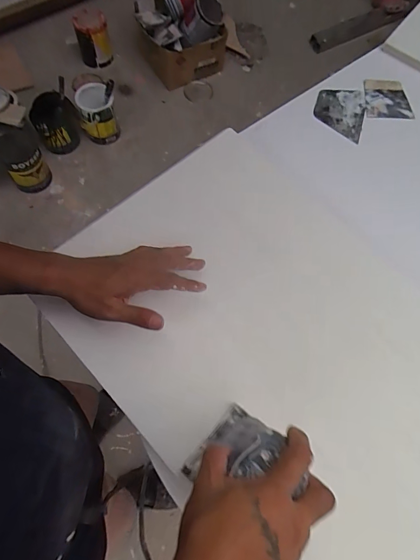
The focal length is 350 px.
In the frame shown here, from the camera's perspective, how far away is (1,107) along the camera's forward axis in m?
1.409

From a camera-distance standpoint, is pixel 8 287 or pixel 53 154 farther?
pixel 53 154

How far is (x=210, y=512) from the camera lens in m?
0.274

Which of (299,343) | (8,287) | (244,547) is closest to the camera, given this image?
(244,547)

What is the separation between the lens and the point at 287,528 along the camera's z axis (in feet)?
0.897

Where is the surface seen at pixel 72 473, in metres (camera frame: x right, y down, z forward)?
(-0.146, 0.206, 0.376)

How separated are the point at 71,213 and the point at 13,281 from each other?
48.60 inches

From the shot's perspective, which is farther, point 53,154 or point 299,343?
point 53,154

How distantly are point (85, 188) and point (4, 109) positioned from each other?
0.417 m

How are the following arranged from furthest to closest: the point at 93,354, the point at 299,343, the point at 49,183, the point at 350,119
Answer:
the point at 49,183 > the point at 350,119 > the point at 299,343 > the point at 93,354

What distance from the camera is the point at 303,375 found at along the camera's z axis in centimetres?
49.5

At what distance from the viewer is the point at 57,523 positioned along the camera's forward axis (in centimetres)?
35.6

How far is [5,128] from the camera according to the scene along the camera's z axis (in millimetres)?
1425

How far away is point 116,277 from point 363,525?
433 millimetres

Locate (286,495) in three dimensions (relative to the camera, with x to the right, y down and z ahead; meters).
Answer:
(0.061, 0.172, 0.282)

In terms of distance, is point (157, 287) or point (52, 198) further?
point (52, 198)

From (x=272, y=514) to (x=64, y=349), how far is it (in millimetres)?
315

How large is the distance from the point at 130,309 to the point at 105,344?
0.089 m

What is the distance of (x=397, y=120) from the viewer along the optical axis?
2.357 feet

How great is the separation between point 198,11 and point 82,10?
1.728 feet

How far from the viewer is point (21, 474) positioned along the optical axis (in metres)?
0.298

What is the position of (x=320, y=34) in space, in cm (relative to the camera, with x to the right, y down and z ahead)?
(65.3, -144.4, 208.8)

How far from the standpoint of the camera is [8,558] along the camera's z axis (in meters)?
0.307
